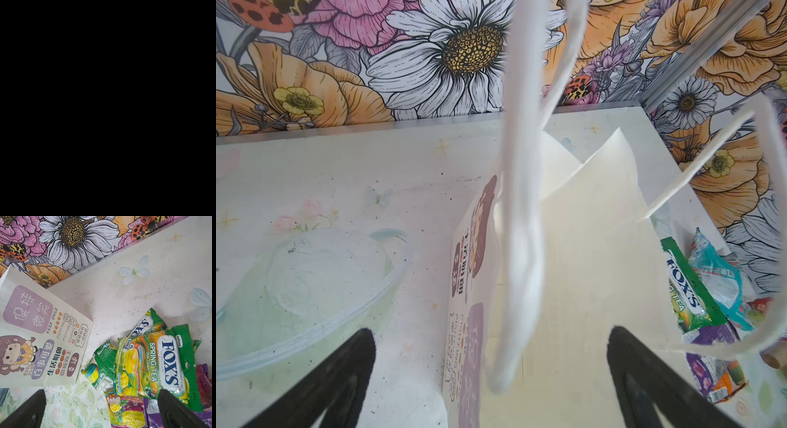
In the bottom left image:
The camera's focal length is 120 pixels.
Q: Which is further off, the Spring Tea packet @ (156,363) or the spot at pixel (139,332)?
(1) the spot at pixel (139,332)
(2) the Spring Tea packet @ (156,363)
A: 1
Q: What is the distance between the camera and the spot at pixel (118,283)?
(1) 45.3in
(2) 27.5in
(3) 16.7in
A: 3
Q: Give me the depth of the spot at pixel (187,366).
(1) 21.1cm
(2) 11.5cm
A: 1
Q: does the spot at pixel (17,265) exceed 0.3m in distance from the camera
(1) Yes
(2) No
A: 1
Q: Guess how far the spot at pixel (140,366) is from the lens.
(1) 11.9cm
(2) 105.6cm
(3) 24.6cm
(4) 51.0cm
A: 3
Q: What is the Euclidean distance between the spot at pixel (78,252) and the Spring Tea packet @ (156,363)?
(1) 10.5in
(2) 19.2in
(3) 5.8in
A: 2
